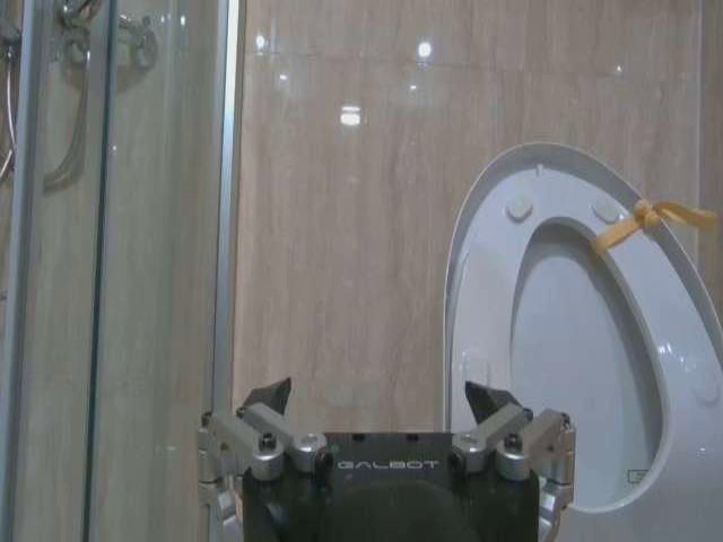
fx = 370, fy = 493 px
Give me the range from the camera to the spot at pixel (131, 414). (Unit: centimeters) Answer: 53.2
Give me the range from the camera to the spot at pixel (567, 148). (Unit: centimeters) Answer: 60.5
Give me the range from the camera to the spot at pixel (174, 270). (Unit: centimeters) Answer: 62.9
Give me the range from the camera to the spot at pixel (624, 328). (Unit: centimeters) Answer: 54.2
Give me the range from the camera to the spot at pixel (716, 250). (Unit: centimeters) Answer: 79.4
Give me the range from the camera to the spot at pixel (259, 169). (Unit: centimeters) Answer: 81.9
